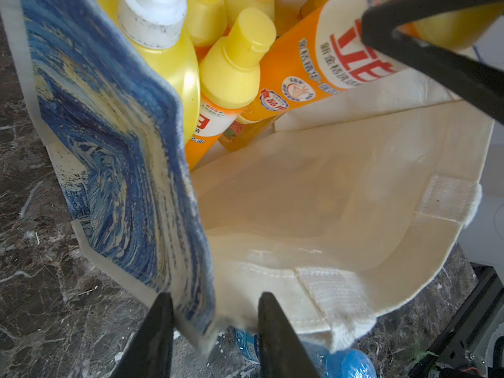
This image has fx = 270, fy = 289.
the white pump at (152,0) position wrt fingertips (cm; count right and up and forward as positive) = (-3.0, +9.2, +8.4)
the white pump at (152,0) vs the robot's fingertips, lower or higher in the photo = higher
